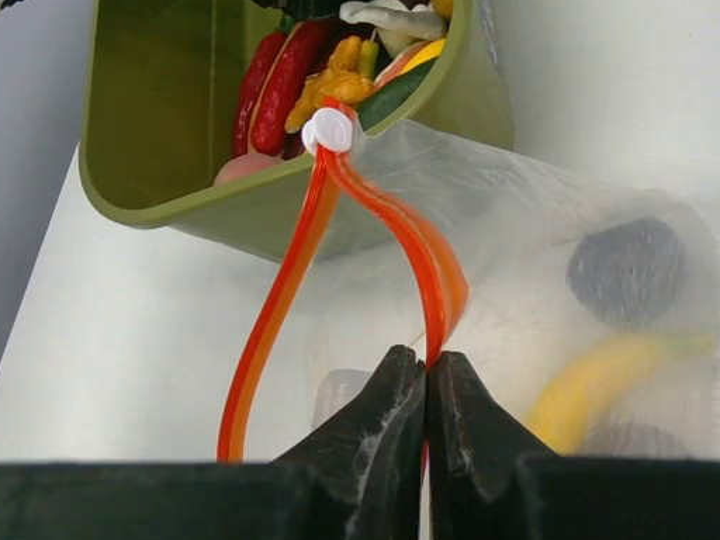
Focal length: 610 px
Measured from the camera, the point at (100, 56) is 45.6 centimetres away.
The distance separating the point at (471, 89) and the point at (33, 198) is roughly 56.8 centimetres.
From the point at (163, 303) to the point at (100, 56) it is 22.4 centimetres.
